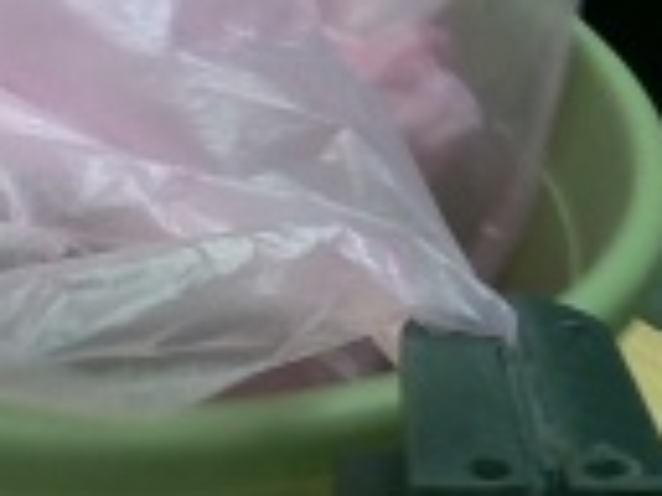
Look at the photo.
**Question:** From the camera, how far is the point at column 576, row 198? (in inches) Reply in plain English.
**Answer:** Approximately 9.3 inches.

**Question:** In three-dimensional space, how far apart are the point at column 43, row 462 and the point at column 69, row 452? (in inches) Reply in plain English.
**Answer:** I get 0.1 inches.

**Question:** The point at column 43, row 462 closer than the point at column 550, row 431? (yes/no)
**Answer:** no

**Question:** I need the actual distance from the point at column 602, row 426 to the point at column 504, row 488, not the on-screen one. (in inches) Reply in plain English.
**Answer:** ~0.5 inches

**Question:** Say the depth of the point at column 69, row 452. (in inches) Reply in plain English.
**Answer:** Looks like 4.2 inches.

